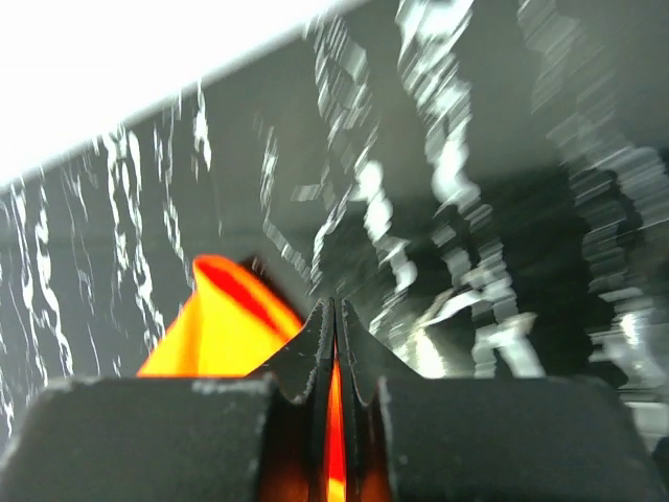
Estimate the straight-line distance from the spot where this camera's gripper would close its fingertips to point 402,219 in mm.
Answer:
46

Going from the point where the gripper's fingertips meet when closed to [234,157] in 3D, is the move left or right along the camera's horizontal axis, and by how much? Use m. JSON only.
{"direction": "left", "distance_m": 0.052}

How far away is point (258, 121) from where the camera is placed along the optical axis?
0.655 ft

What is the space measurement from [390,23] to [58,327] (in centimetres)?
34.1

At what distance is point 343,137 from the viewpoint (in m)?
0.175

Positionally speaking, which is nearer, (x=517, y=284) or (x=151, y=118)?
(x=517, y=284)

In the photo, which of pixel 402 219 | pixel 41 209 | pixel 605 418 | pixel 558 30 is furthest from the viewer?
pixel 41 209

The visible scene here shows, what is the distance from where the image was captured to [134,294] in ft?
0.884

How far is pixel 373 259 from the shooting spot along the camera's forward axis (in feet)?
0.566

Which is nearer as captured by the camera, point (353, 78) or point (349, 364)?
point (349, 364)

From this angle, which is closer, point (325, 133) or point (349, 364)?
point (349, 364)

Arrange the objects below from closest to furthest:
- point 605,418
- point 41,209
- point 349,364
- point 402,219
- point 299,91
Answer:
point 605,418, point 349,364, point 402,219, point 299,91, point 41,209

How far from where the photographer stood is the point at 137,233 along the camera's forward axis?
0.261 metres

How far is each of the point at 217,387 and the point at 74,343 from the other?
350 millimetres

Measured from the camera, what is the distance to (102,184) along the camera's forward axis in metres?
0.278

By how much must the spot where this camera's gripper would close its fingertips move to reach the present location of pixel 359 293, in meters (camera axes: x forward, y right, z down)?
(0.028, 0.011, -0.003)

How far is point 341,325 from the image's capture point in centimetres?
11.8

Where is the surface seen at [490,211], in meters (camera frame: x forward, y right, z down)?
(0.146, 0.054, -0.016)

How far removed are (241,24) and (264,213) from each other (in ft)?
0.299

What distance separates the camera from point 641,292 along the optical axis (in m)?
0.124

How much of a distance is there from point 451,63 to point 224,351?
0.175 metres

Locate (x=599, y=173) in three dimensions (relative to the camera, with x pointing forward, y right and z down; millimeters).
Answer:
(127, 82, -26)

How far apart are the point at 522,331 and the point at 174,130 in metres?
0.208

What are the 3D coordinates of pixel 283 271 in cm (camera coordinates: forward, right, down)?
(19.9, -2.7, 0.8)

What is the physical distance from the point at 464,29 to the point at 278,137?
92mm

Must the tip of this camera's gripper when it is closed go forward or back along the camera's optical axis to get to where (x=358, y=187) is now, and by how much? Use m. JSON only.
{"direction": "forward", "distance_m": 0.024}

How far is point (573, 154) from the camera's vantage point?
131 mm
